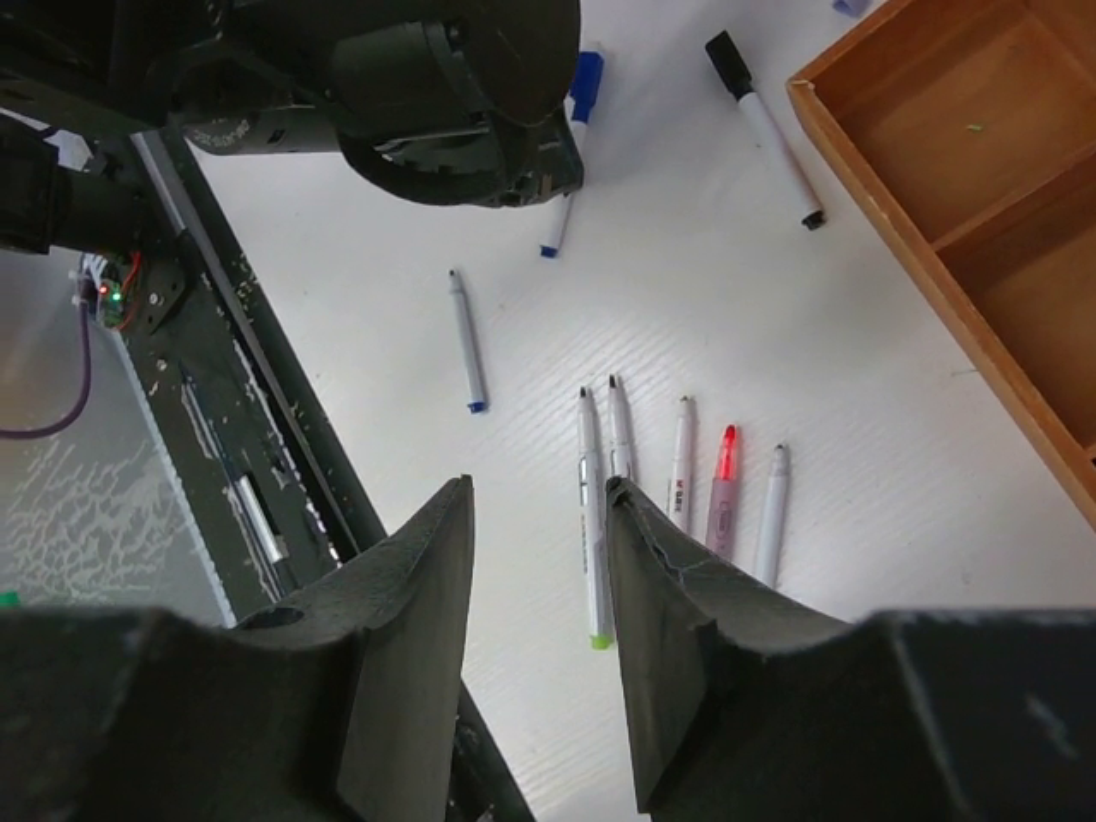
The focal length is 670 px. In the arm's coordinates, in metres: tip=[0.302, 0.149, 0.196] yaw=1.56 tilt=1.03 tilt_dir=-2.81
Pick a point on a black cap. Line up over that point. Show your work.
Black cap: at (721, 50)
Going straight down, the gripper lands at: (732, 466)
Error right in the picture ≈ 0.001 m
Error up in the picture ≈ 0.194 m
Picture right, in the arm's axes = (cos(yaw), sin(yaw)) = (cos(1.56), sin(1.56)) = (0.011, 1.000)
Picture up, in the arm's axes = (-sin(yaw), cos(yaw)) = (-1.000, 0.011)
Move = error right × picture right + error up × picture up = 0.001 × (0.011, 1.000) + 0.194 × (-1.000, 0.011) = (-0.194, 0.003) m
Target = tip + move = (0.302, 0.149) + (-0.194, 0.003) = (0.108, 0.152) m
Distance to move = √((-0.194)² + 0.003²) = 0.194 m
Lined up before the move (within 0.02 m)? 0.194 ≥ 0.02, so no
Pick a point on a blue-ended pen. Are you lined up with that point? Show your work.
Blue-ended pen: at (591, 64)
Going straight down, the gripper lands at: (732, 466)
Error right in the picture ≈ -0.066 m
Error up in the picture ≈ 0.206 m
Picture right, in the arm's axes = (cos(yaw), sin(yaw)) = (cos(1.56), sin(1.56)) = (0.011, 1.000)
Picture up, in the arm's axes = (-sin(yaw), cos(yaw)) = (-1.000, 0.011)
Move = error right × picture right + error up × picture up = -0.066 × (0.011, 1.000) + 0.206 × (-1.000, 0.011) = (-0.207, -0.064) m
Target = tip + move = (0.302, 0.149) + (-0.207, -0.064) = (0.095, 0.085) m
Distance to move = √((-0.207)² + (-0.064)²) = 0.217 m
Lined up (within 0.02 m)? 0.217 ≥ 0.02, so no
